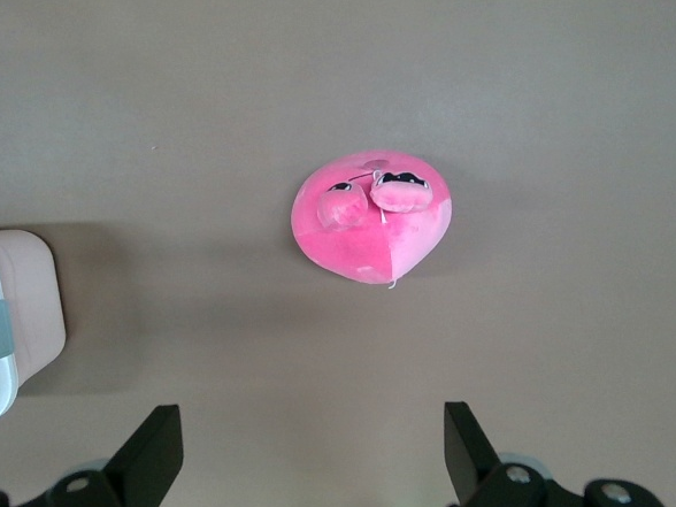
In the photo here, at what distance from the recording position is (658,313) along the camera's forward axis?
1.947 feet

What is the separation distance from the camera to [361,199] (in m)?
0.42

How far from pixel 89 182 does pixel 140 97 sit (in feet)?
0.45

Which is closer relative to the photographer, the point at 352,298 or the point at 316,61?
the point at 316,61

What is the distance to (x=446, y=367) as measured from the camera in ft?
2.06

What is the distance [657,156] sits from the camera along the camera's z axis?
0.56 metres

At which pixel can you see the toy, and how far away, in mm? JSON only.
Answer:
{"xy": [371, 217], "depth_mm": 441}

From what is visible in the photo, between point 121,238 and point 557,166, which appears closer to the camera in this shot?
point 557,166

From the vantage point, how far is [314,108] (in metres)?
0.57

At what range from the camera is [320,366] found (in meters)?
0.64

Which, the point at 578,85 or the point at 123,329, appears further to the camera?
the point at 123,329

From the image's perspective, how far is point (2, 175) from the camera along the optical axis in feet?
2.01

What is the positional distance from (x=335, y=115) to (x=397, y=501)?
57.0 cm

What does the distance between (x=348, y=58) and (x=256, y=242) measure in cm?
26.7

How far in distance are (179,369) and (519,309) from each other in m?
0.49

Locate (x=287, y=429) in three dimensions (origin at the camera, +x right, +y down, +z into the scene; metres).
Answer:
(-0.074, 0.260, 0.659)

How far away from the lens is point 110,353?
65.3 cm

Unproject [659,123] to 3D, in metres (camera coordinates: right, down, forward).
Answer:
(0.405, -0.164, 0.548)
